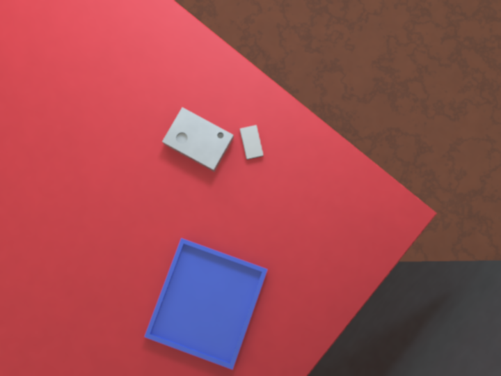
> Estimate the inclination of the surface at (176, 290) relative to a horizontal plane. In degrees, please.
0
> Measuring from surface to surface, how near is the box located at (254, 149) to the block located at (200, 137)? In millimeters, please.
13
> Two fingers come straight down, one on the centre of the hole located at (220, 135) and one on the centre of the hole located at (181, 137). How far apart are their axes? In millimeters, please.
63
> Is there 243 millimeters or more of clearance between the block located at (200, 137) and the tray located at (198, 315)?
No.
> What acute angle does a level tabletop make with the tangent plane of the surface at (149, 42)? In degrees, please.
0
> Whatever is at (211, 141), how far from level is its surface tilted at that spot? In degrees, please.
0
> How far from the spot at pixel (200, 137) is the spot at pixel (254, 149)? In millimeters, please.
90
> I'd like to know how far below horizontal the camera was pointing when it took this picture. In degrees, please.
82
